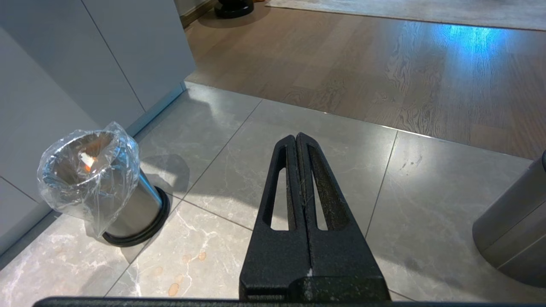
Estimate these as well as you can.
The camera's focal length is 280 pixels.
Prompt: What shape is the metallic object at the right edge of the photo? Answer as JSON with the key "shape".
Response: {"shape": "cylinder"}

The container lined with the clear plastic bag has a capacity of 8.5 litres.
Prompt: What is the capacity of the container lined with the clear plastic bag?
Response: Its capacity is 8.5 litres.

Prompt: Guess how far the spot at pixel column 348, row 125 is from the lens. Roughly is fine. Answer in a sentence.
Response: The distance from the camera to the spot at pixel column 348, row 125 comes out to 43 inches.

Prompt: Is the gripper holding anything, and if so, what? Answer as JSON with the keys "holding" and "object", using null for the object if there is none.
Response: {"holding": false, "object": null}

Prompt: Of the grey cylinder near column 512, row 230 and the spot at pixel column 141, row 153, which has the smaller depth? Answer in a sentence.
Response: Comparing how far the grey cylinder near column 512, row 230 and the spot at pixel column 141, row 153 are from the camera, the nearer is the grey cylinder near column 512, row 230.

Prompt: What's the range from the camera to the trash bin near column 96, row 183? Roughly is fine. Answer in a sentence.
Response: The image puts the trash bin near column 96, row 183 at a depth of 26 inches.

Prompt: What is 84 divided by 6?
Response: 84 divided by 6 is 14.

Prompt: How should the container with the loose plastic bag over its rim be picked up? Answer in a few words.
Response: Keep it upright; avoid snagging the bag.

